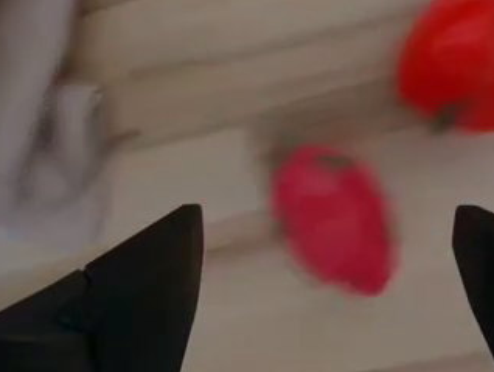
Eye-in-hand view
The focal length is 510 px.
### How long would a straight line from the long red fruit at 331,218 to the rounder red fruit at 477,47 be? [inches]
3.2

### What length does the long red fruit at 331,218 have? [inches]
2.6

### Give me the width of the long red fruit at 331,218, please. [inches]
1.7

